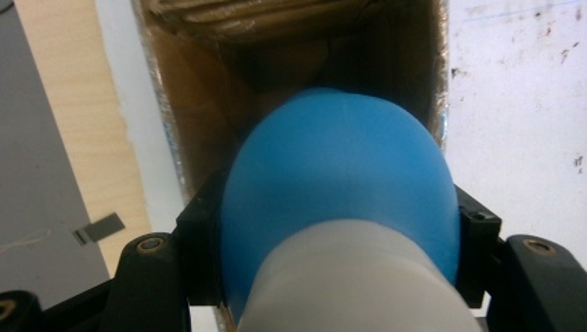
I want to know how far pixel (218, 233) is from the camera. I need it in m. 0.078 meters
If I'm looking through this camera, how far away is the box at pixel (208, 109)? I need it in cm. 14.8 centimeters
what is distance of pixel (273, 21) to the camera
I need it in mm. 160 millimeters
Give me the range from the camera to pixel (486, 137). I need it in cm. 27.1 centimeters
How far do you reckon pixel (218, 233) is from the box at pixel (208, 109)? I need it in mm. 86 millimeters
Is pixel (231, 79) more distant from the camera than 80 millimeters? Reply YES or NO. YES
